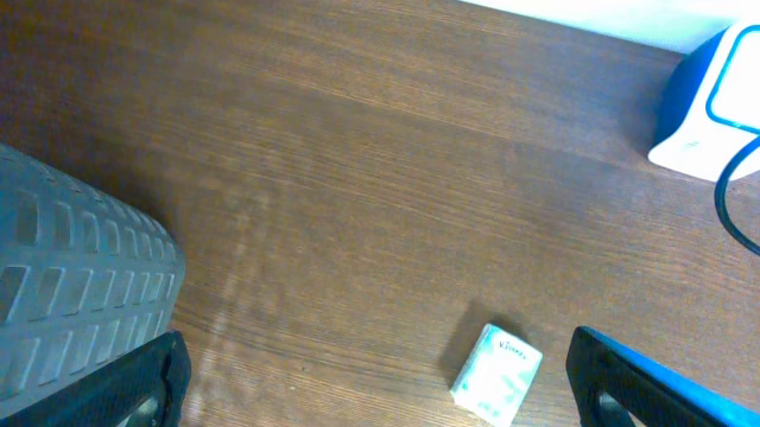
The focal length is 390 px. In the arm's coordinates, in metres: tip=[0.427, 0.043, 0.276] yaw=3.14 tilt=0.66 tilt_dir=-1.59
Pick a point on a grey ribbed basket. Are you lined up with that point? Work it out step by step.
Grey ribbed basket: pixel (93, 260)
Going straight down, the gripper lands at: (376, 308)
Error right in the image ~ -0.167 m
Error up in the image ~ 0.031 m
Image right, in the arm's axes = (cos(yaw), sin(yaw)) = (cos(3.14), sin(3.14)) = (-1.000, 0.002)
Image up, in the arm's axes = (-sin(yaw), cos(yaw)) = (-0.002, -1.000)
Move = error right * image right + error up * image up = -0.167 * (-1.000, 0.002) + 0.031 * (-0.002, -1.000) = (0.167, -0.031) m
New position = tip + move = (0.427, 0.043) + (0.167, -0.031) = (0.594, 0.012) m
Distance to move = sqrt(0.167**2 + (-0.031)**2) = 0.170 m
Lined up (within 0.02 m)? 0.170 >= 0.02, so no
